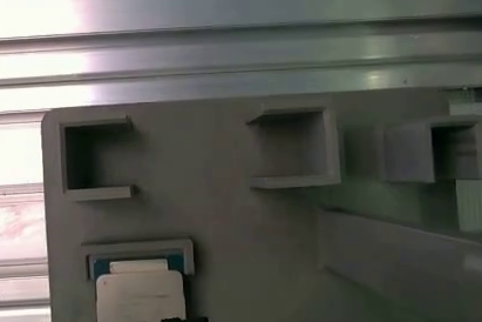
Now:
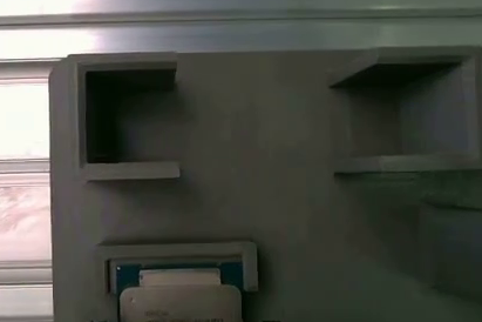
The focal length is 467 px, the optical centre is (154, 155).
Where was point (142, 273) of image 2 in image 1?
[112, 264]
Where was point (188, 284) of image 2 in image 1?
[144, 271]
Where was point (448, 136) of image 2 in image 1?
[319, 161]
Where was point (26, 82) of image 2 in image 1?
[24, 126]
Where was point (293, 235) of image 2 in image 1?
[223, 233]
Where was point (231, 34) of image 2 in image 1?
[174, 86]
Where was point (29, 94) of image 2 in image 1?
[27, 135]
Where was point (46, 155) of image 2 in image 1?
[41, 181]
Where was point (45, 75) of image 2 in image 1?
[38, 120]
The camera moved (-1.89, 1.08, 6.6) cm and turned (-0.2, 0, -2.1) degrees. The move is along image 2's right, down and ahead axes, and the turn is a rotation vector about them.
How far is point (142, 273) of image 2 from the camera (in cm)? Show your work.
In image 1: (112, 264)
Lens distortion: small
With the camera's turn undone = (112, 264) rotated by (0.2, 0, 2.1) degrees = (108, 261)
Shift in x = 108 - 142 = -34 px
Pixels from centre = 108 - 154 = -46 px
Depth = (focal length · move right - pixels from centre · move ahead) / shift = (467 · (-1.89) - (-46) · 6.6) / (-34) = (-882.63 - (-303.6)) / (-34) = -579.03 / (-34) = 17.0 cm
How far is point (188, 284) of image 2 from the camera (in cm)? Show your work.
In image 1: (144, 271)
Lens distortion: small
With the camera's turn undone = (144, 271) rotated by (0.2, 0, 2.1) degrees = (140, 269)
Shift in x = 140 - 188 = -48 px
Pixels from centre = 140 - 154 = -14 px
Depth = (focal length · move right - pixels from centre · move ahead) / shift = (467 · (-1.89) - (-14) · 6.6) / (-48) = (-882.63 - (-92.4)) / (-48) = -790.23 / (-48) = 16.5 cm
